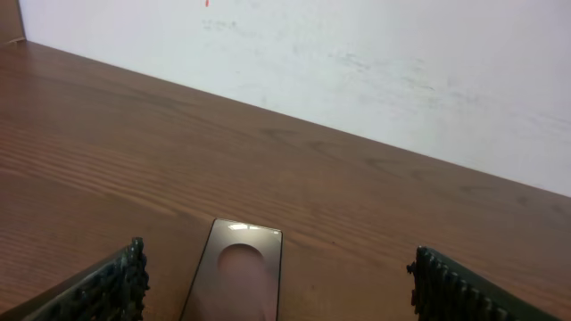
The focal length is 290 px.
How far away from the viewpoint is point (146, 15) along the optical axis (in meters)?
0.529

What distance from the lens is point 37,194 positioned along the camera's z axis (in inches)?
11.11

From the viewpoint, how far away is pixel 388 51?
547 millimetres

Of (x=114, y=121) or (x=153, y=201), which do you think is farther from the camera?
(x=114, y=121)

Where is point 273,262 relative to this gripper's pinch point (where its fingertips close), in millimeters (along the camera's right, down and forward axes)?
(-13, 69, 199)

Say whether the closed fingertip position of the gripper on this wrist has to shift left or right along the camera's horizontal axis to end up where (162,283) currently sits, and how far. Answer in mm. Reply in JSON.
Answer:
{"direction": "left", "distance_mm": 105}

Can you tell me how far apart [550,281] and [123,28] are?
31.60 inches

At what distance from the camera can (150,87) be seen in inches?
21.58

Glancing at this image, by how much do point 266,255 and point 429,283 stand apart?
228 mm

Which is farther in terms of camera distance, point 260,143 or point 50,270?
point 260,143

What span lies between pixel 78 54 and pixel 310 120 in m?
0.486

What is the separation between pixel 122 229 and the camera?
0.909ft

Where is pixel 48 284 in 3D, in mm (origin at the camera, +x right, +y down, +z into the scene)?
(-182, 94, 218)

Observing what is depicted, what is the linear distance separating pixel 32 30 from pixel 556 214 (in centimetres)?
110.0

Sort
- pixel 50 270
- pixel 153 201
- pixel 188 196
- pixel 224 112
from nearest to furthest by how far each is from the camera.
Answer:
1. pixel 50 270
2. pixel 153 201
3. pixel 188 196
4. pixel 224 112

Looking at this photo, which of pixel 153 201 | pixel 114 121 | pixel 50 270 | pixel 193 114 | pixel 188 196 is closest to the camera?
pixel 50 270

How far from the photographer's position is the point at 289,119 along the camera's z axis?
607 millimetres

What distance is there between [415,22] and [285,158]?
342mm

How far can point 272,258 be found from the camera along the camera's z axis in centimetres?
29.9

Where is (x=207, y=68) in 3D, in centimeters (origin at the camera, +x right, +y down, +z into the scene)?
(-15.9, -18.5, 57.5)

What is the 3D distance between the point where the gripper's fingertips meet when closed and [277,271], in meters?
0.207

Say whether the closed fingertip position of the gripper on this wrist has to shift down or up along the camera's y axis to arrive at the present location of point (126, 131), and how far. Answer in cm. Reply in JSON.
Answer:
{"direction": "up", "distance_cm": 7.6}

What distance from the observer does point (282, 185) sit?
40.8cm

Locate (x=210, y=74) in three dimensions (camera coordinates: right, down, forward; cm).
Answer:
(-15.6, -17.4, 58.1)

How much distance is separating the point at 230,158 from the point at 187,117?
0.428 feet

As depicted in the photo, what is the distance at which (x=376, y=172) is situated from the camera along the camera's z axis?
520 millimetres
